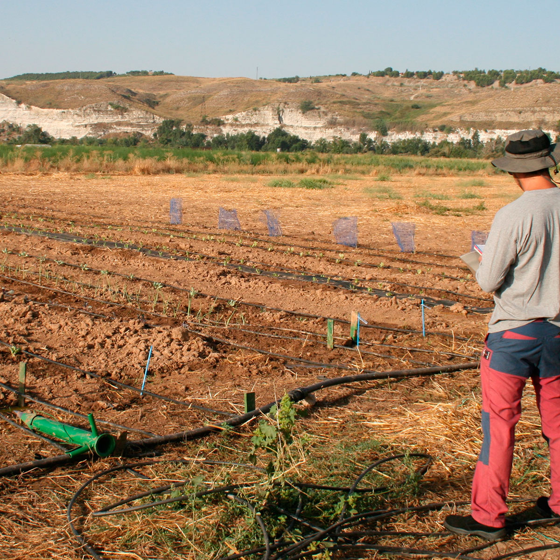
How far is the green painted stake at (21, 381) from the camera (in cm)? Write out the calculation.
Edges: (22, 361), (20, 407)
Physical size ≈ 30.4 cm
Size in the image = √((22 − 20)² + (407 − 361)²) = 46 px
Focal length ≈ 640 px
Depth = focal length × physical size / size in the image = 640 × 30.4 / 46 = 423.0 cm
